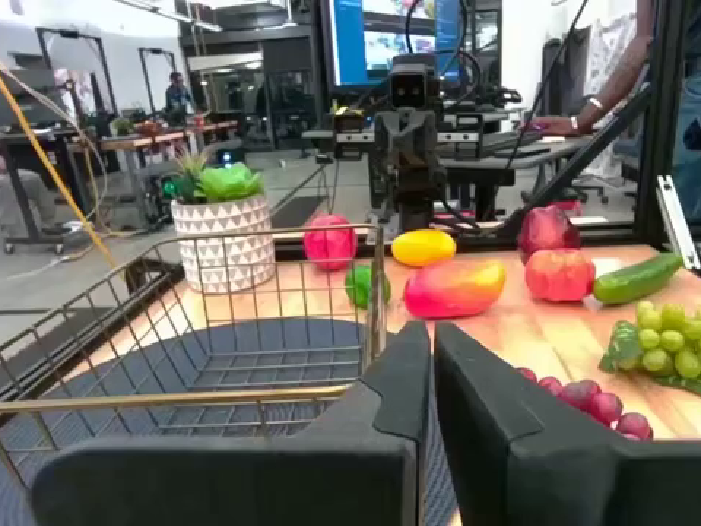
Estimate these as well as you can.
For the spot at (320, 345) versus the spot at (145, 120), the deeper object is the spot at (145, 120).
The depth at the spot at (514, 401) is 0.07 m.
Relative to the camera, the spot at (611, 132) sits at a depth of 0.66 m.
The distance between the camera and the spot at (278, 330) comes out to 0.54 m.
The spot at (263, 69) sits 5.37 m from the camera.
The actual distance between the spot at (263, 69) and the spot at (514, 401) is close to 5.81 m.
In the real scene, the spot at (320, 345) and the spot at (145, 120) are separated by 5.19 m, point to point.
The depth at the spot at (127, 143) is 4.34 m.
